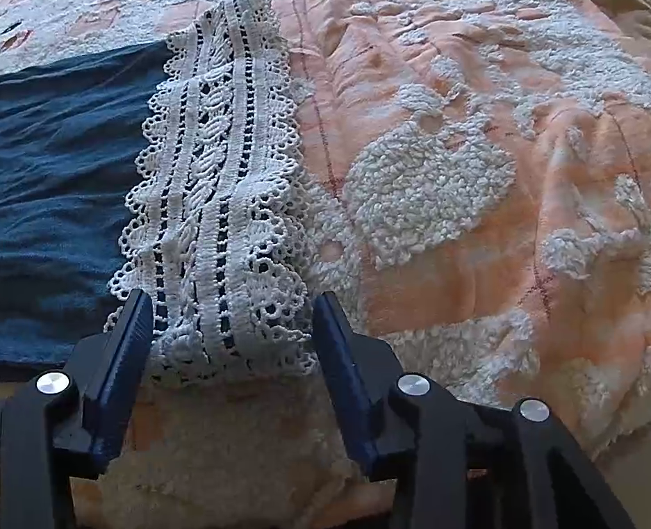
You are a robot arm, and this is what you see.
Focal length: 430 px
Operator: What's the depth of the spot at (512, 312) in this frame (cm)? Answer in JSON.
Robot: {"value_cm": 13.2}
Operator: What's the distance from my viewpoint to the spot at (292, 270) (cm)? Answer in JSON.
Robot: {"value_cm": 12.3}
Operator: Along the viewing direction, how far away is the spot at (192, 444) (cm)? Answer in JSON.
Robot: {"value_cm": 13.1}
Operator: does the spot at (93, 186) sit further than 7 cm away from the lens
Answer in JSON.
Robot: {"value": true}
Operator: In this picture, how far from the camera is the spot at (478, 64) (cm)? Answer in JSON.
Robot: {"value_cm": 19.1}
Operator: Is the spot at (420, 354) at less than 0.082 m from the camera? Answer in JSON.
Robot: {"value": false}
